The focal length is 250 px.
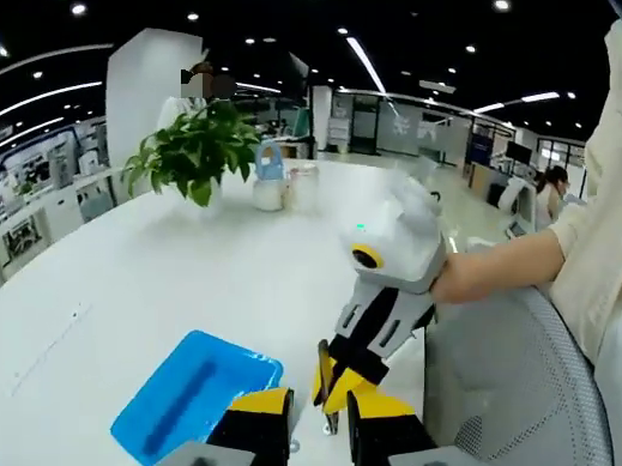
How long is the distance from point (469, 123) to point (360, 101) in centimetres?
254.3

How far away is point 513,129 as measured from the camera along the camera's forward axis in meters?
4.088

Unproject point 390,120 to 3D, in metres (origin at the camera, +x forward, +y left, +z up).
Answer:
(5.024, -1.690, 2.534)

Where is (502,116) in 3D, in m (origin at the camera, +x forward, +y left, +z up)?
(4.149, -4.290, 2.879)

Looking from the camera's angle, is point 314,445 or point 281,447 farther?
point 314,445

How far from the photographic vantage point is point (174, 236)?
59.5 centimetres

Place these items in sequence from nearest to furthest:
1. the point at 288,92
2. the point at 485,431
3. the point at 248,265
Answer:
the point at 485,431
the point at 248,265
the point at 288,92

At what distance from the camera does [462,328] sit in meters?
0.272

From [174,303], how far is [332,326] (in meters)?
0.262

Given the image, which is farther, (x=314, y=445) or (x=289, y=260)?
(x=289, y=260)

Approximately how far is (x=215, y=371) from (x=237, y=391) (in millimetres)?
40

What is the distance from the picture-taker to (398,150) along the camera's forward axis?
5198 mm

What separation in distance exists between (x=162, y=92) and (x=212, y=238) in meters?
2.690

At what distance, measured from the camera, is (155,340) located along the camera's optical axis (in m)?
0.291

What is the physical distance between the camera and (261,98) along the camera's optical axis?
4.520 metres

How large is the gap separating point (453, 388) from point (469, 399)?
0.028 meters

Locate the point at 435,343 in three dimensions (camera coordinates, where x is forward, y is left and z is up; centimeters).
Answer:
(30.2, -17.6, -15.2)

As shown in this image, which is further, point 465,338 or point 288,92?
point 288,92

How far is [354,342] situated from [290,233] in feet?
1.428

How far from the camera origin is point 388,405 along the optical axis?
0.076 m

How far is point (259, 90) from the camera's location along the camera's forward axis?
4.455 meters

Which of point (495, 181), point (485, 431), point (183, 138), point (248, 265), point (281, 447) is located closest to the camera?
point (281, 447)

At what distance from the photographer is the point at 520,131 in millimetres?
3993
